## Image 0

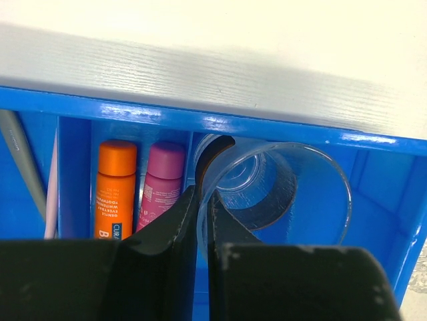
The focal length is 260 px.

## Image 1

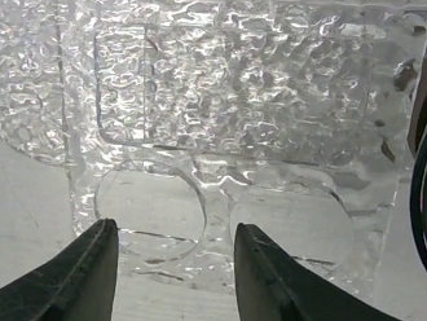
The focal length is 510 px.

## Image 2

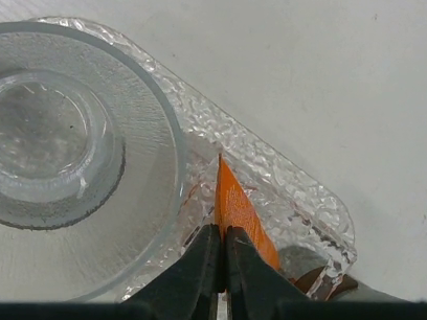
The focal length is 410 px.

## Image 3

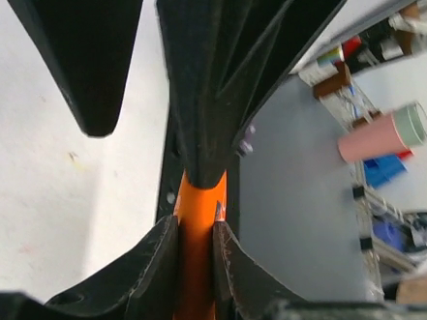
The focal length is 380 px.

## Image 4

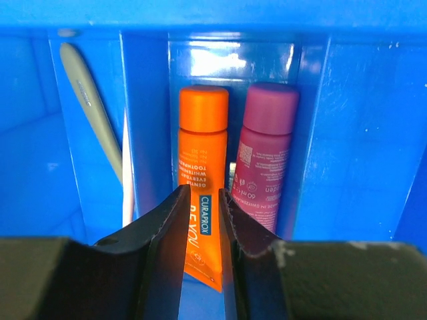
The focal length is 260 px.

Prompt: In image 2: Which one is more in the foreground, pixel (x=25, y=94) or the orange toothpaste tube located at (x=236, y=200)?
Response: The orange toothpaste tube located at (x=236, y=200).

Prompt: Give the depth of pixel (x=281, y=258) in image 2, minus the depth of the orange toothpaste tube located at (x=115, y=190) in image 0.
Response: 0.091m.

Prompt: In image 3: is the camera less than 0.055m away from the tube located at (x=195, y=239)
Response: No.

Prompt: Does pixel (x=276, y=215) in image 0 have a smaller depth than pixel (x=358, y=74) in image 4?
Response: No.

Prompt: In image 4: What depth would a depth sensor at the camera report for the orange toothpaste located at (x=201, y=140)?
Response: 0.149m.

